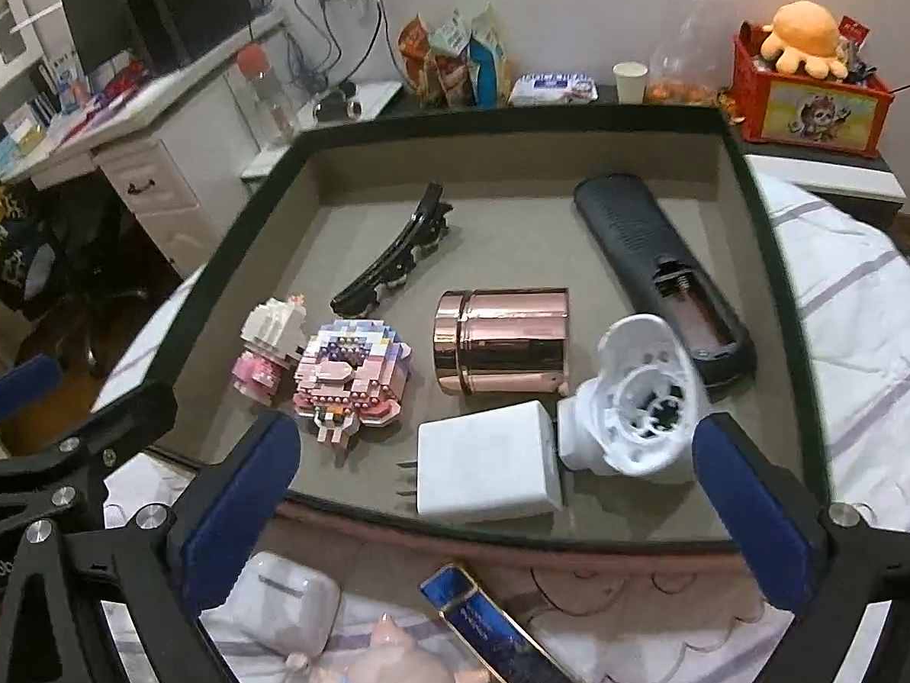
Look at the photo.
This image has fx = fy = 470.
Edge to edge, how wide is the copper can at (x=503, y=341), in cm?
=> 5.2 cm
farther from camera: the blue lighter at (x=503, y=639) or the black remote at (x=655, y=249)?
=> the black remote
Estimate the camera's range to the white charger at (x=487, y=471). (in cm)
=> 15.7 cm
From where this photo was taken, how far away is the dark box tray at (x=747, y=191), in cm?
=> 20.3 cm
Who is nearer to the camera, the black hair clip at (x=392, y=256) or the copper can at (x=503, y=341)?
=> the copper can
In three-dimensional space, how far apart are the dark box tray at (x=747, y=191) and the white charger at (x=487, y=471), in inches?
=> 6.9 in
